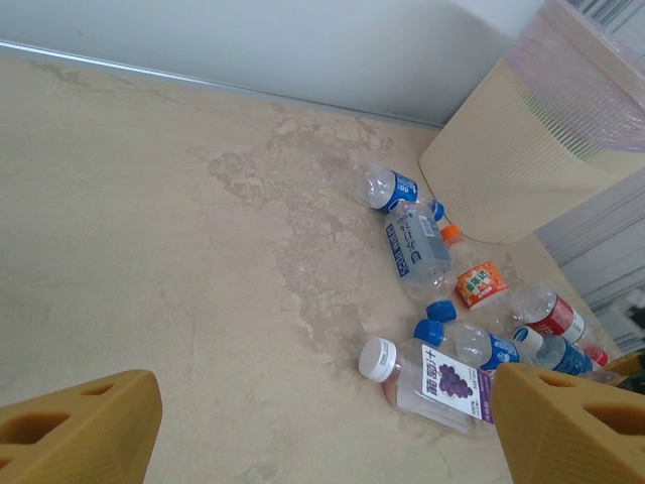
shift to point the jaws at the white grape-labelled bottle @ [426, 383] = right by 10.0 cm; down by 21.2 cm
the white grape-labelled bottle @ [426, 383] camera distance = 36.9 cm
